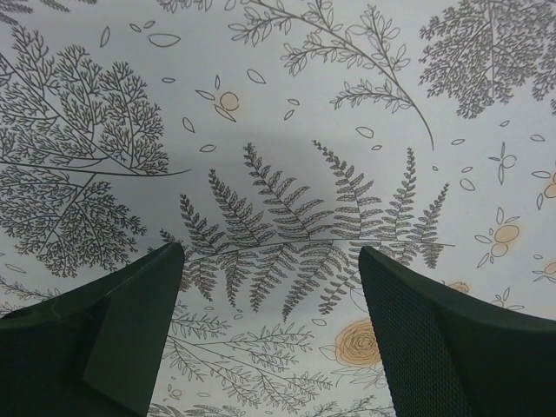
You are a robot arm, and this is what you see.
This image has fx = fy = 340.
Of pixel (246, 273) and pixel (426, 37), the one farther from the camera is pixel (246, 273).
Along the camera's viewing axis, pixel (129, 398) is 9.7 cm out.
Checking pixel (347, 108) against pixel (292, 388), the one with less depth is pixel (347, 108).
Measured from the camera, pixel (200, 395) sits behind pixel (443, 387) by 13.8 cm.
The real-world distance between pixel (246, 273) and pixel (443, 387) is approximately 11.1 cm.
